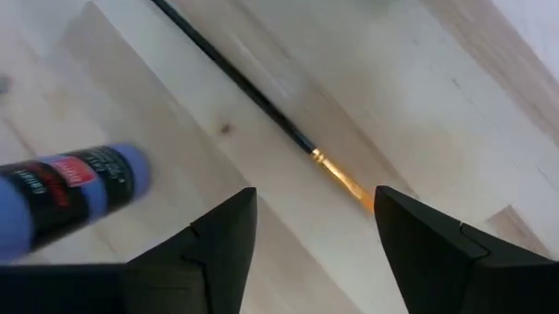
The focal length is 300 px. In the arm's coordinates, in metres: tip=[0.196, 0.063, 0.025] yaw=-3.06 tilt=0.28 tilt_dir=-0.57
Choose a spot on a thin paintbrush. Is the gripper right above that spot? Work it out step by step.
Thin paintbrush: at (269, 111)
Going straight down, the gripper lands at: (333, 175)
Gap right in the picture: about -0.031 m
Gap up in the picture: about 0.030 m
Picture right, in the arm's axes = (cos(yaw), sin(yaw)) = (cos(-3.06), sin(-3.06)) = (-0.997, -0.082)
Picture up, in the arm's axes = (-sin(yaw), cos(yaw)) = (0.082, -0.997)
Move = gap right * picture right + gap up * picture up = -0.031 * (-0.997, -0.082) + 0.030 * (0.082, -0.997) = (0.033, -0.027) m
Goal = tip + move = (0.196, 0.063) + (0.033, -0.027) = (0.229, 0.036) m
Distance to move = sqrt(0.033^2 + (-0.027)^2) = 0.043 m
Lined up (within 0.02 m)? 0.043 >= 0.02, so no
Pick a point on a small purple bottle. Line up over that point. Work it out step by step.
Small purple bottle: at (69, 194)
Going straight down, the gripper lands at: (333, 175)
Gap right in the picture: about -0.094 m
Gap up in the picture: about 0.001 m
Picture right, in the arm's axes = (cos(yaw), sin(yaw)) = (cos(-3.06), sin(-3.06)) = (-0.997, -0.082)
Picture up, in the arm's axes = (-sin(yaw), cos(yaw)) = (0.082, -0.997)
Move = gap right * picture right + gap up * picture up = -0.094 * (-0.997, -0.082) + 0.001 * (0.082, -0.997) = (0.094, 0.007) m
Goal = tip + move = (0.196, 0.063) + (0.094, 0.007) = (0.290, 0.070) m
Distance to move = sqrt(0.094^2 + 0.007^2) = 0.094 m
Already lined up (within 0.02 m)? 0.094 >= 0.02, so no
